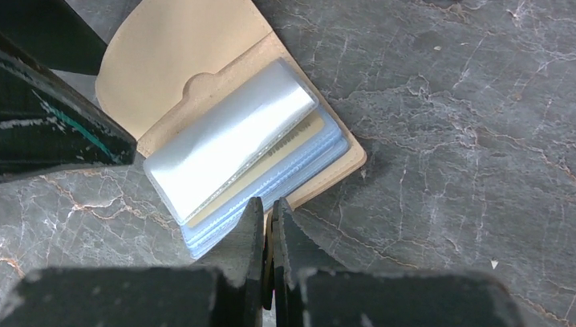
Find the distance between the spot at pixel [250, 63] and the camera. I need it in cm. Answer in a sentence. The spot at pixel [250, 63] sits 19cm from the camera.
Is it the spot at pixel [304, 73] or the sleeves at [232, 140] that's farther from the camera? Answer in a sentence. From the camera's viewpoint, the farther of the spot at pixel [304, 73] and the sleeves at [232, 140] is the spot at pixel [304, 73].
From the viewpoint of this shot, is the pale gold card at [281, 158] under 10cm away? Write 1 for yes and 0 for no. 0
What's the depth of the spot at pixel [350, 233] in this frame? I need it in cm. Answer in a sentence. The depth of the spot at pixel [350, 233] is 18cm.
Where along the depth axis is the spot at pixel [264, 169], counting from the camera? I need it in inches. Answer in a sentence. The spot at pixel [264, 169] appears at a camera distance of 6in.
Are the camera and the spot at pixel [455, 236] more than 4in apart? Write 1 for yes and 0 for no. 1
